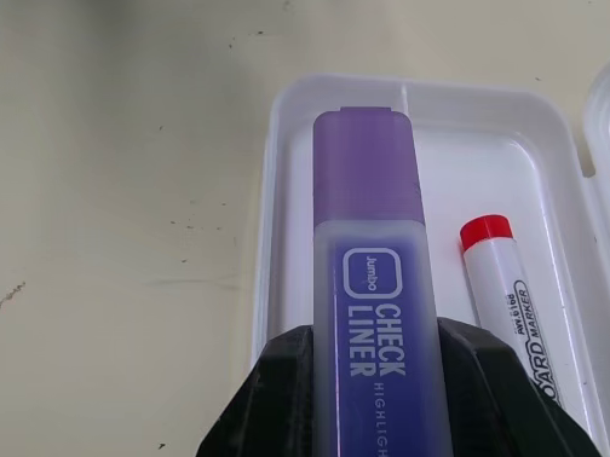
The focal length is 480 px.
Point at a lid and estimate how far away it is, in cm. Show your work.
Pixel: (366, 175)
Edges: (313, 167), (415, 164)
Size in pixels = √((415 - 313)² + (167 - 164)²) = 102 px
Physical size ≈ 2.4 cm
Distance = focal length × physical size / size in pixels = 480 × 2.4 / 102 = 11.3 cm
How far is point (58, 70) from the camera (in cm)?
15.0
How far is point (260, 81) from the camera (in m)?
0.15
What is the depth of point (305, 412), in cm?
7.5
